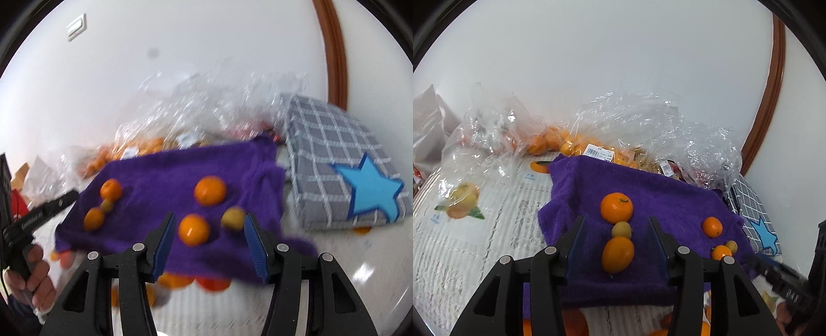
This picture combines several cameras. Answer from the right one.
Operator: Does the camera see point (746, 219) from a shorter distance than point (711, 278)?
Robot: no
Operator: What distance separates the purple towel @ (661, 191) from the camera, in mm? No need to be exact.
Robot: approx. 303 millimeters
Operator: I need to know which of point (661, 185) and point (570, 216) is farther from the camera.
Robot: point (661, 185)
Operator: Can you tell how far point (650, 111) is from the camera, in mm? No need to be exact.
Robot: approx. 359 millimeters
Operator: Estimate depth: point (634, 102). (in mm) No need to be exact.
Robot: approx. 325 millimeters
Operator: Give me the depth of point (727, 80). (in mm) No need to be exact.
Robot: approx. 369 millimeters
Operator: Quick check: how far is point (634, 102) from the purple towel @ (661, 191), in mm? No need to be exact.
Robot: approx. 202 millimeters
